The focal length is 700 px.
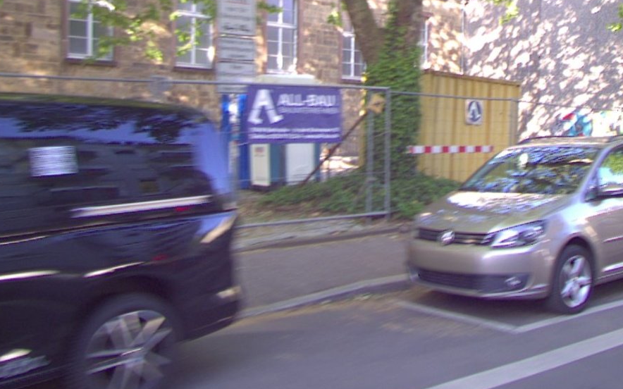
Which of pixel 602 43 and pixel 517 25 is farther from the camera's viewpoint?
pixel 517 25

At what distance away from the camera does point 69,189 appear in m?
4.09

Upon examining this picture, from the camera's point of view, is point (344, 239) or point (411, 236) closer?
point (411, 236)

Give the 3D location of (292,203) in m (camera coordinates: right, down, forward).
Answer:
(-0.28, 0.13, 11.49)

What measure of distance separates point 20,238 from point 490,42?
98.3ft

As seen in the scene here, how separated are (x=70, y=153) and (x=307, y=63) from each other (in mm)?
23968

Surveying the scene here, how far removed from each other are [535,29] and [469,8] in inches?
161

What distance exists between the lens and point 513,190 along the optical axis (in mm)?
6793

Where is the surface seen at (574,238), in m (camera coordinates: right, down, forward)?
(2.54, 0.42, 6.54)

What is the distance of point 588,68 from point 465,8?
7.50m

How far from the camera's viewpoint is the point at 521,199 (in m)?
6.42

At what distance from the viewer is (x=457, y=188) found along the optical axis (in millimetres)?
7557

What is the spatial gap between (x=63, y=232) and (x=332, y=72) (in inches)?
977

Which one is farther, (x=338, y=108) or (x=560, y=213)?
(x=338, y=108)

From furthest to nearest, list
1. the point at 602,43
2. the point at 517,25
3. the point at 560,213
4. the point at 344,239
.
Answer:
the point at 517,25, the point at 602,43, the point at 344,239, the point at 560,213

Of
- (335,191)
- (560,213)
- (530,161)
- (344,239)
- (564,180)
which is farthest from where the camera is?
(335,191)

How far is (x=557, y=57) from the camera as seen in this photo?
28.3 meters

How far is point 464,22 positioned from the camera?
32.4m

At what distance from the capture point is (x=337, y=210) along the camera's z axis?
35.4 feet

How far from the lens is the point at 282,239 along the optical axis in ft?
30.3

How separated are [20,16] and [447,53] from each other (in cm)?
1814

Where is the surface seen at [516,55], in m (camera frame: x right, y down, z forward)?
(9.21, -5.95, 30.13)

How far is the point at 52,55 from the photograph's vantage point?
22.3 meters
